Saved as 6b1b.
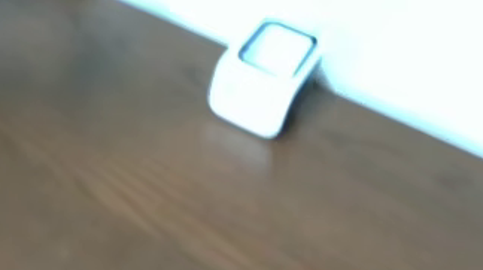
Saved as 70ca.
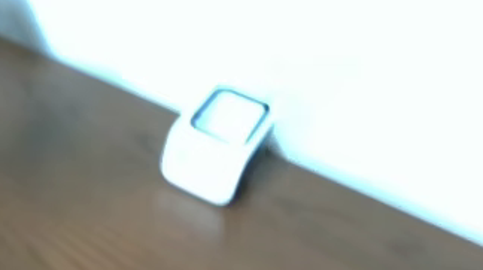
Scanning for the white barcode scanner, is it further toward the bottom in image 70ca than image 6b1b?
Yes.
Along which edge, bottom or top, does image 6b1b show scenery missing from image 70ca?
Bottom.
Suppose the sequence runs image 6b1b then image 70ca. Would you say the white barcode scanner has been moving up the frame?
No.
